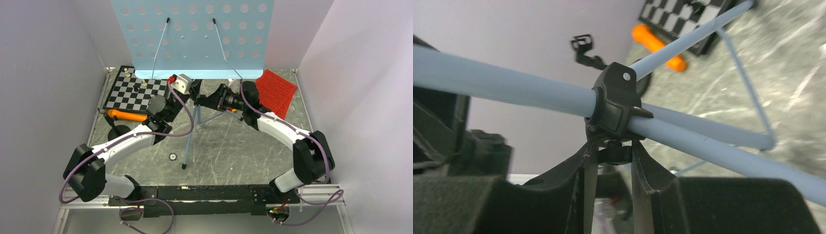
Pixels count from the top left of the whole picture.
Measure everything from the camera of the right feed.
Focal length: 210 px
Can you tell me the distance from the gripper's fingers to the clamp collar at pixel [615, 105]? Round it. Write numbers in words. -> Four centimetres.
